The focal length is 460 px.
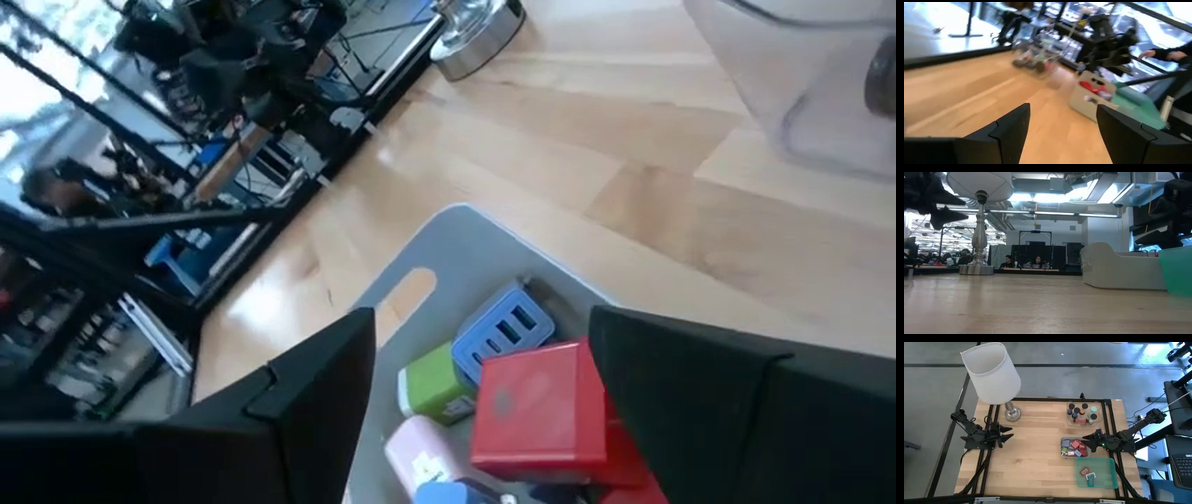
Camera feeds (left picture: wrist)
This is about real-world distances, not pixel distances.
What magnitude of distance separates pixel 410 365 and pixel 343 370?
0.18 m

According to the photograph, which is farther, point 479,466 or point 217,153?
point 217,153

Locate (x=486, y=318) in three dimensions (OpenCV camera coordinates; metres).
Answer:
(0.019, 0.031, 0.210)

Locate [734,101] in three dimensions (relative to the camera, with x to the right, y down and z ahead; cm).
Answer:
(16.8, -8.7, 26.2)

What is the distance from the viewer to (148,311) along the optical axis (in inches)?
25.88

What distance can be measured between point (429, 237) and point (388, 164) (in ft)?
1.14

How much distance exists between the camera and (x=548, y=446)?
0.502 ft

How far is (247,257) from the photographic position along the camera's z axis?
707mm

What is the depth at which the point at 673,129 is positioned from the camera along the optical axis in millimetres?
281

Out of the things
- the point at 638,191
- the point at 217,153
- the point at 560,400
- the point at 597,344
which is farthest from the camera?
the point at 217,153

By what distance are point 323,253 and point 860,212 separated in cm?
47.5

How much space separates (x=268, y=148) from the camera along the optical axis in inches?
75.49

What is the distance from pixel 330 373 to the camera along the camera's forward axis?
0.07 m

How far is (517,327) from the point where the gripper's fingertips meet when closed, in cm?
10.2

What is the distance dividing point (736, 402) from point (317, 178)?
2.238ft

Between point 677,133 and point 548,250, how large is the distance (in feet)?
0.35

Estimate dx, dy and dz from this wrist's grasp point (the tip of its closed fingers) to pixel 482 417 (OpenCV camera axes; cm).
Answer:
(0.4, 4.7, 7.0)

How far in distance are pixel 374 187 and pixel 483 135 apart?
6.71 inches

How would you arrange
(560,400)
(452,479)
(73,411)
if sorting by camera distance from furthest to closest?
1. (73,411)
2. (452,479)
3. (560,400)

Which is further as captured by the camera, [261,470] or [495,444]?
[495,444]

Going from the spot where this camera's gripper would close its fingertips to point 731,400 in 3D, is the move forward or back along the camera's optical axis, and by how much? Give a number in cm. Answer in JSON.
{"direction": "back", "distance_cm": 4.7}

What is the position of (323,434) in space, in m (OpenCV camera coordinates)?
(-0.020, 0.029, 0.072)

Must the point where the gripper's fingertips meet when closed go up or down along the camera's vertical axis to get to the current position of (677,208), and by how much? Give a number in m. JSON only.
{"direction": "up", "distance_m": 0.042}

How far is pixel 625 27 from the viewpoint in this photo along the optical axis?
389 millimetres

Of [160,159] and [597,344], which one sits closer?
[597,344]

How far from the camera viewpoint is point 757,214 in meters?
0.21

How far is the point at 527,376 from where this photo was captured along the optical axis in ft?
0.57
